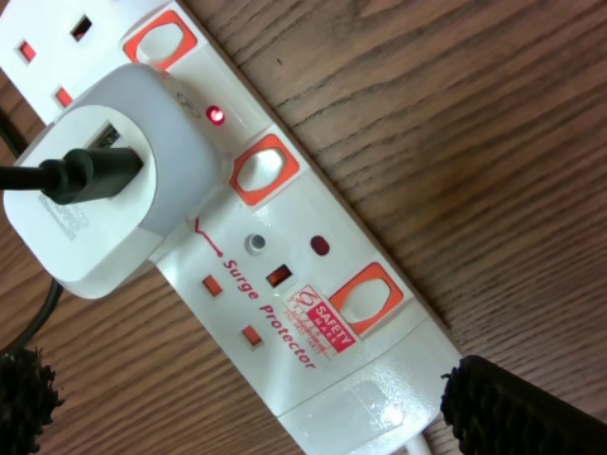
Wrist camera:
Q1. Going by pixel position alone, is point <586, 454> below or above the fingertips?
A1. In the 2D image, point <586, 454> is below the fingertips.

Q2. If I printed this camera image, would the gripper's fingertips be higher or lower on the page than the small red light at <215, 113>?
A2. The gripper's fingertips are lower in the camera image.

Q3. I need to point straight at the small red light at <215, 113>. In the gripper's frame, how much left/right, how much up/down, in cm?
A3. It's 1.4cm to the left and 4.9cm up.

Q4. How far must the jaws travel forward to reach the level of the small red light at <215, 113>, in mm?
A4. 65mm.

